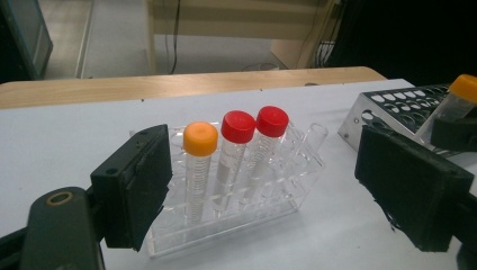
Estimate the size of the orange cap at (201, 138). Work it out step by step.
True size ≈ 2.0 cm
Edge pixels: (183, 138), (217, 138)
Size in pixels = 217 - 183 = 34 px
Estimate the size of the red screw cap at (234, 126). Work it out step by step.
True size ≈ 1.9 cm
Edge pixels: (223, 123), (253, 131)
Size in pixels = √((253 - 223)² + (131 - 123)²) = 31 px
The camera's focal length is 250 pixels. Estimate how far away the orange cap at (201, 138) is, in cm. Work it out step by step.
Distance from the camera = focal length · true size / size in pixels = 250 · 2.0 / 34 = 14.7 cm
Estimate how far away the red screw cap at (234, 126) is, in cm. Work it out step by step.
Distance from the camera = focal length · true size / size in pixels = 250 · 1.9 / 31 = 15.3 cm
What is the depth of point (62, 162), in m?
0.256
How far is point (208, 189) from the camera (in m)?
0.179
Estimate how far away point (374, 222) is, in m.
0.267
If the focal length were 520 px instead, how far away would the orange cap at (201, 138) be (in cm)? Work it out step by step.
Distance from the camera = focal length · true size / size in pixels = 520 · 2.0 / 34 = 30.6 cm
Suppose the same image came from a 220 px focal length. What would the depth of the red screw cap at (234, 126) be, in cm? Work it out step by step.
Distance from the camera = focal length · true size / size in pixels = 220 · 1.9 / 31 = 13.5 cm
